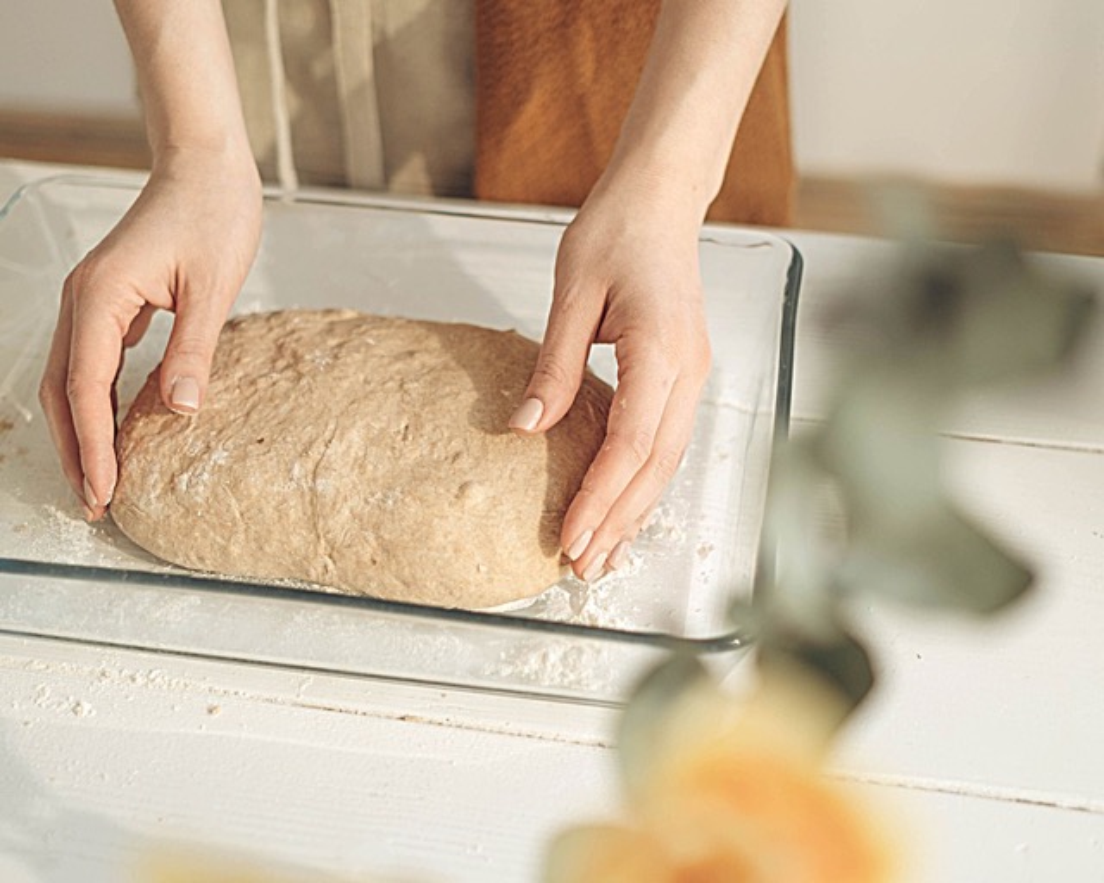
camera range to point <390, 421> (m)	0.95
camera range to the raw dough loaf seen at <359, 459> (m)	0.94
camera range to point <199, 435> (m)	0.96
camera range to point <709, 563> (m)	0.96
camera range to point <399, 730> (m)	0.91
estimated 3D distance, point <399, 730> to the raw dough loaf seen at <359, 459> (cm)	13
